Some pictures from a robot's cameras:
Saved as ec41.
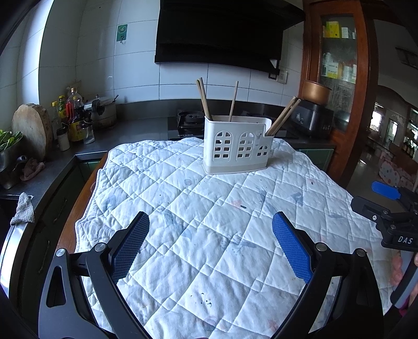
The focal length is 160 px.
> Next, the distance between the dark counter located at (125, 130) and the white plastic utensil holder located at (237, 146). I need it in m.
0.656 m.
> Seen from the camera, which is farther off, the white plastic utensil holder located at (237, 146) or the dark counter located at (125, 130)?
The dark counter.
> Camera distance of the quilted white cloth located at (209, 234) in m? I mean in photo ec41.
0.260 m.
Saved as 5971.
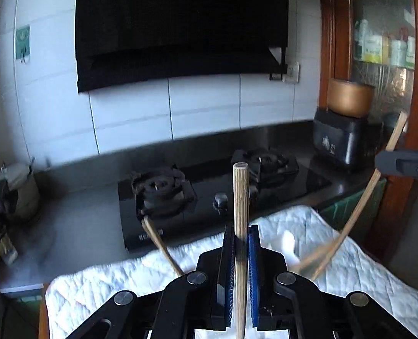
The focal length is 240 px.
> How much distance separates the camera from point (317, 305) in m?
0.060 m.
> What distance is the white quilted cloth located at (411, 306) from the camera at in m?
0.279 m.
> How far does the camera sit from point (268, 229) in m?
0.582 m.
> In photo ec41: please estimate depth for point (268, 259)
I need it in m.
0.219 m.
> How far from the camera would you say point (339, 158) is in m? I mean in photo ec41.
0.902 m.
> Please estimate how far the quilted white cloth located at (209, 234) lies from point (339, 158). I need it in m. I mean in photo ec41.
1.159 m.
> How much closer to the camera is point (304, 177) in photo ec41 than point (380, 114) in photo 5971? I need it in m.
0.488 m.
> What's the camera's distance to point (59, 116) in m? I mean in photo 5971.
0.791 m.
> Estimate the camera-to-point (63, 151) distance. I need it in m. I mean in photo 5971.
0.850 m.
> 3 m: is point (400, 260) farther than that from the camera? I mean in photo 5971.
No.
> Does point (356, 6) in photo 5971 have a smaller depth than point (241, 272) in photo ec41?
No.
